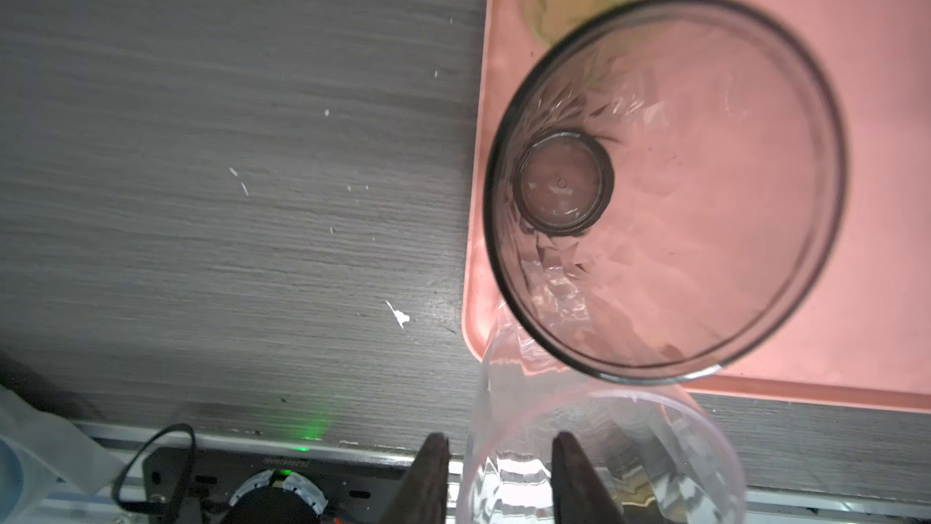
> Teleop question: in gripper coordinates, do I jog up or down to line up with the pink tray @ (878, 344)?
You'd move down.
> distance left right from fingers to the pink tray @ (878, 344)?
About 10.6 inches to the right.
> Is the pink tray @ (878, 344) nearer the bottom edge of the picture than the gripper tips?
No.
